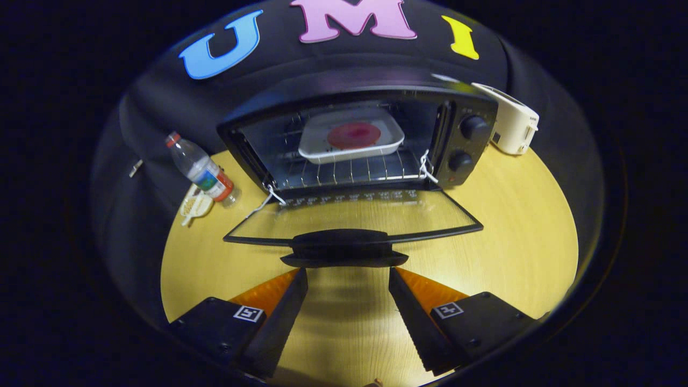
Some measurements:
For this image, determine the depth of pixel column 417, row 256. Answer in m. Number only.
0.222
How long would a straight line from pixel column 443, row 183 to pixel column 456, row 121 be, in m? Number only.
0.116
Has pixel column 211, row 280 got more than 0.1m of space between it and the camera? Write 1 for yes and 0 for no.
1
From this vantage point, how far off is pixel column 289, row 285, in m? Number only.
0.111
